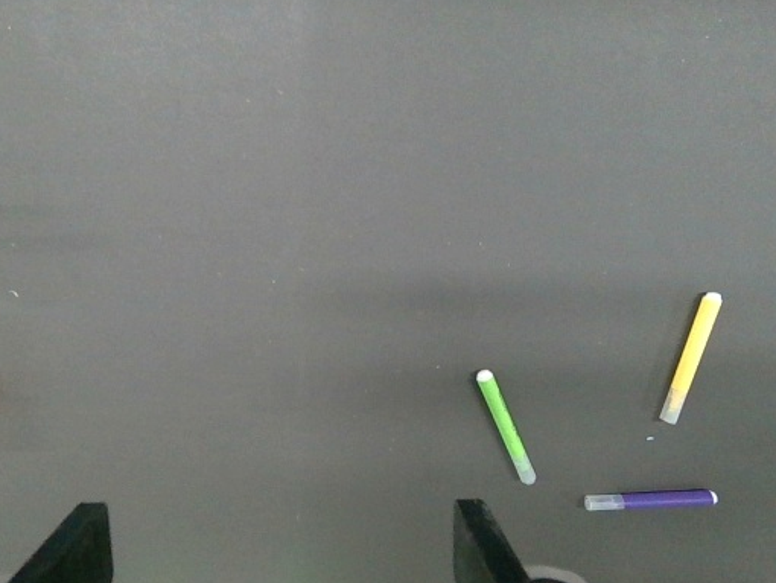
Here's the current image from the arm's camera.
Relative to the gripper, how far over to the left or right is the lime-green marker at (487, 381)?
Right: 6.6 in.
Distance the end effector must still advance to draw even with the lime-green marker?
Roughly 15.5 in.
